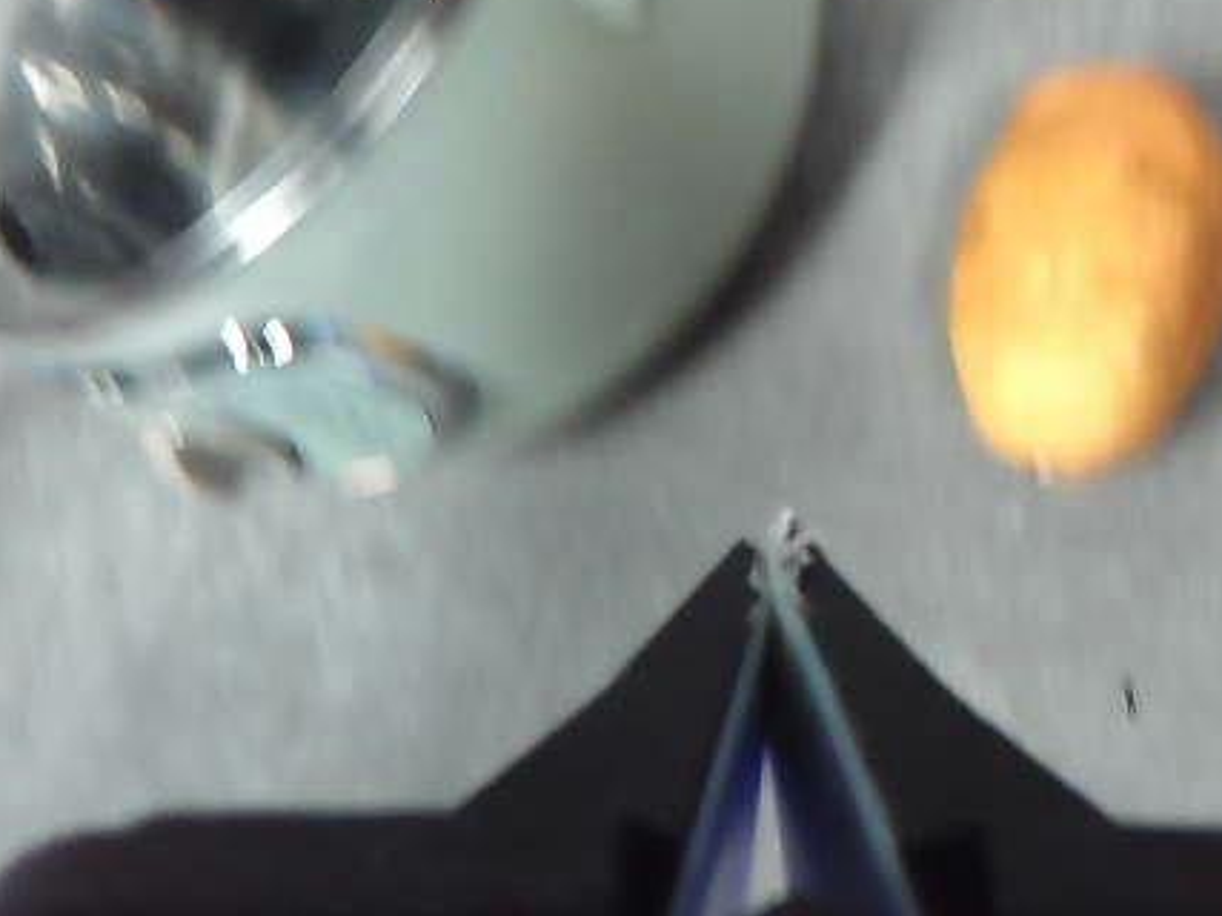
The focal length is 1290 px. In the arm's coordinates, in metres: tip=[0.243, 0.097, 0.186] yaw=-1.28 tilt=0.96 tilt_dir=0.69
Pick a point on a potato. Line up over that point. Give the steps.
Potato: pixel (1091, 267)
Spot straight below the gripper: (1189, 793)
Gap right in the image ≈ 0.008 m (measured parallel to the ground, though from here the point appears left of the landing spot)
Gap up in the image ≈ 0.093 m
Image right, in the arm's axes = (cos(yaw), sin(yaw)) = (cos(-1.28), sin(-1.28)) = (0.287, -0.958)
Image up, in the arm's axes = (-sin(yaw), cos(yaw)) = (0.958, 0.287)
Move = gap right × image right + gap up × image up = 0.008 × (0.287, -0.958) + 0.093 × (0.958, 0.287) = (0.091, 0.019) m
Goal = tip + move = (0.243, 0.097) + (0.091, 0.019) = (0.334, 0.116) m
Length of the move = √(0.091² + 0.019²) = 0.093 m
Lined up before moving (within 0.02 m)? 0.093 ≥ 0.02, so no
